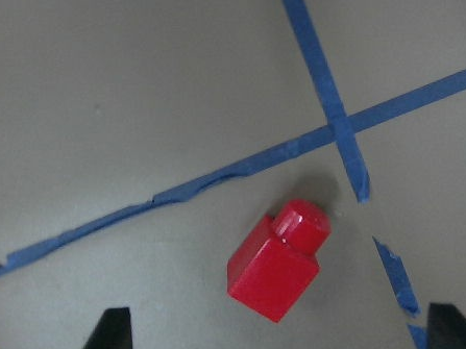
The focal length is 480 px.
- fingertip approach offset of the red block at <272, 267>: 7.4cm
